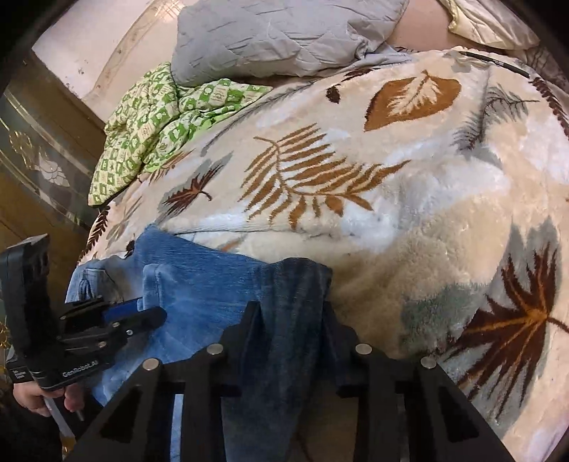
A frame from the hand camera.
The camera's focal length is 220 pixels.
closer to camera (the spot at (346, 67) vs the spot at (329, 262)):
The spot at (329, 262)
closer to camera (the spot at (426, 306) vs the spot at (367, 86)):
The spot at (426, 306)
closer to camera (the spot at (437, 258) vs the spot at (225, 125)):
The spot at (437, 258)
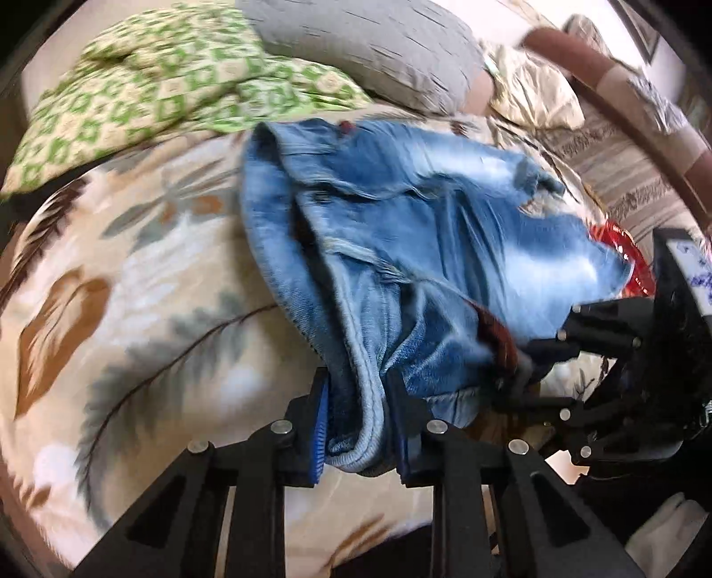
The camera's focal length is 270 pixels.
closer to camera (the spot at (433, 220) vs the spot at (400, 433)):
The spot at (400, 433)
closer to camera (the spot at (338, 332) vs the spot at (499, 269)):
The spot at (338, 332)
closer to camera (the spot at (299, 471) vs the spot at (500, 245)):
The spot at (299, 471)
